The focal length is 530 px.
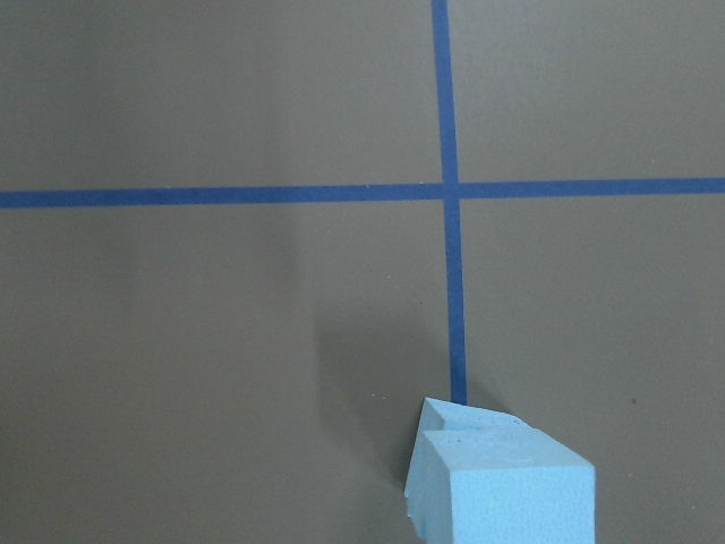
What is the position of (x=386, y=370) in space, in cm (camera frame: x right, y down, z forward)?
(1.5, 5.9, 32.2)

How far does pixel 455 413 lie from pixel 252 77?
0.232 m

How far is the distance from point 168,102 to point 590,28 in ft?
0.876

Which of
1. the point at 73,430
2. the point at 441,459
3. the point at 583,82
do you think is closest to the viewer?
the point at 441,459

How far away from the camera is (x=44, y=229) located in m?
0.309

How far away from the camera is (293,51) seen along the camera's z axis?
320 millimetres

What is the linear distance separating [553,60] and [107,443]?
35.9cm

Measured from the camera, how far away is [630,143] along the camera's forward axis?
33.4 cm

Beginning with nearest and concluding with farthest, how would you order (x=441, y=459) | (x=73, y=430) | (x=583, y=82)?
(x=441, y=459)
(x=73, y=430)
(x=583, y=82)

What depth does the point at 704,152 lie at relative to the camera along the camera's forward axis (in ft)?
1.106

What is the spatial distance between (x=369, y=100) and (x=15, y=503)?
31.9 centimetres

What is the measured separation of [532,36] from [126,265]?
0.287 m

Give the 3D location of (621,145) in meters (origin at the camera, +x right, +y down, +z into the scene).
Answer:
(0.164, -0.082, 0.333)

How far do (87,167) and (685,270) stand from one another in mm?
375

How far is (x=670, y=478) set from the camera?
33.2cm

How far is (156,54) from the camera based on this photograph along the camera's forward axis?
1.031ft

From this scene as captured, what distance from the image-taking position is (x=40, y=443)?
1.008 feet

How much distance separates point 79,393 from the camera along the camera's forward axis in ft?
1.014

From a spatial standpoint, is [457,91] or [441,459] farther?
[457,91]

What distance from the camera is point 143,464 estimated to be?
31.1 cm

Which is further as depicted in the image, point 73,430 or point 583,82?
point 583,82

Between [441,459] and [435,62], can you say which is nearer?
[441,459]

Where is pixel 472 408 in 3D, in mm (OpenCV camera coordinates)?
(66, 80, 314)
